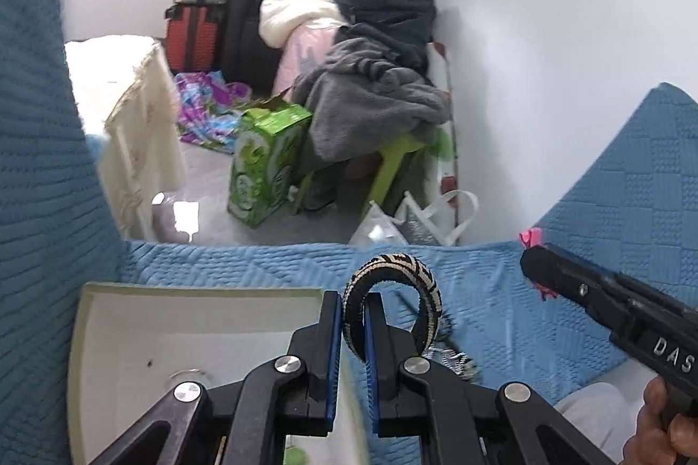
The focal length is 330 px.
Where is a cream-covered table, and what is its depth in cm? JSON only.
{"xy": [141, 136], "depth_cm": 53.5}
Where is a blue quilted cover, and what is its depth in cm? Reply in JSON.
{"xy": [263, 268], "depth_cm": 43.1}
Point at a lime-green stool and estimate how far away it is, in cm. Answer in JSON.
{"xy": [396, 168], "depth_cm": 82.1}
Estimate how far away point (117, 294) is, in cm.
24.7
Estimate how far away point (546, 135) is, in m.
0.666
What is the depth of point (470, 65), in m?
0.898
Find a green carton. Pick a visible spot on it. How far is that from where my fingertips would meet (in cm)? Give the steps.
Where the fingertips would meet: pixel (350, 300), depth ≈ 13.1 cm
Green carton: pixel (266, 168), depth ≈ 83.8 cm
Forward = object depth - fingertip depth = 83.8 - 13.1 = 70.7 cm
Right of the fingertips ≈ -22.3 cm
Down from the fingertips ≈ -15.9 cm
Total distance = √(forward² + right² + down²) = √(70.7² + (-22.3)² + (-15.9)²) = 75.8 cm
